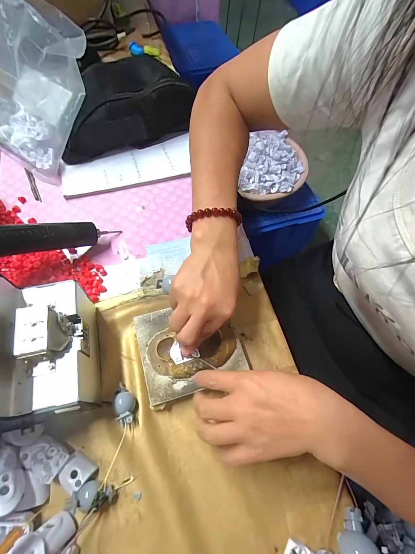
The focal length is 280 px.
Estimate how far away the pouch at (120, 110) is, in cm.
47.7
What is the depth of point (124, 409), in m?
0.30
